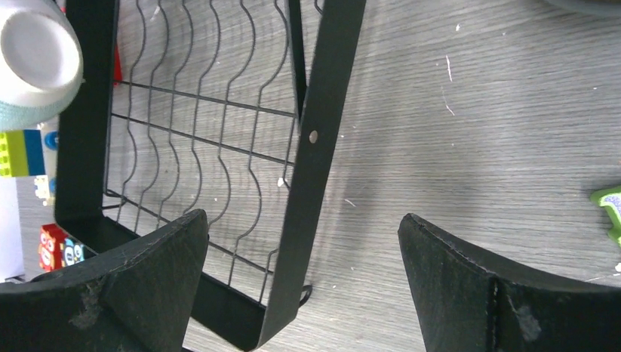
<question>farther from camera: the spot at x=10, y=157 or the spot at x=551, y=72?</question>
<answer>spot at x=10, y=157</answer>
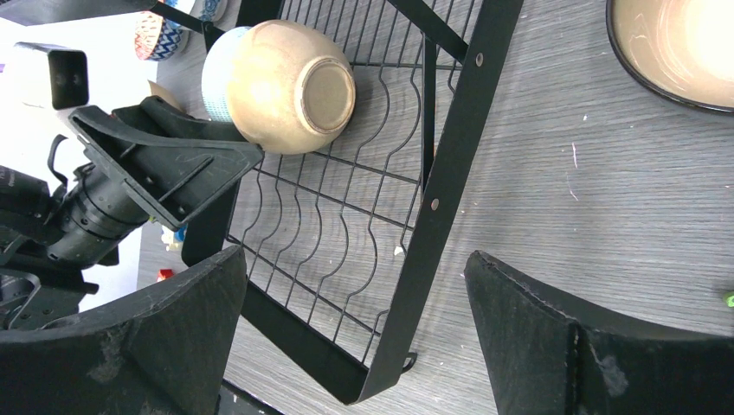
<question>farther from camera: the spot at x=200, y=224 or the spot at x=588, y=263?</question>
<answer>spot at x=200, y=224</answer>
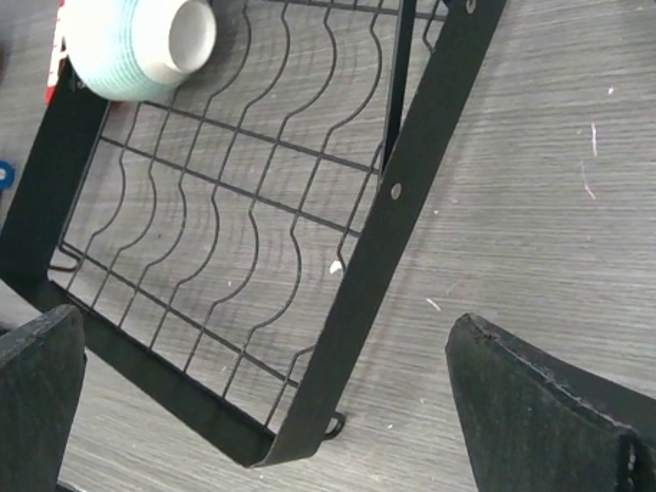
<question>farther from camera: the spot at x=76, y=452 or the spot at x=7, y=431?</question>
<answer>spot at x=76, y=452</answer>
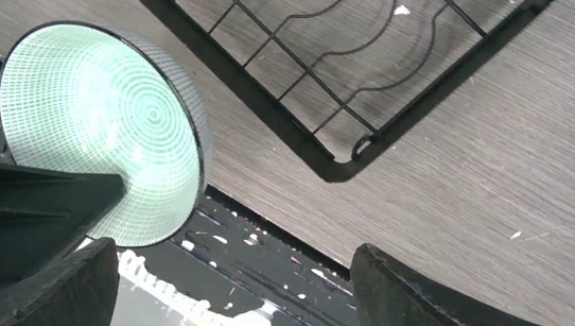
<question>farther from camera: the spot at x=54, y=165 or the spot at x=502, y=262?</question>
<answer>spot at x=502, y=262</answer>
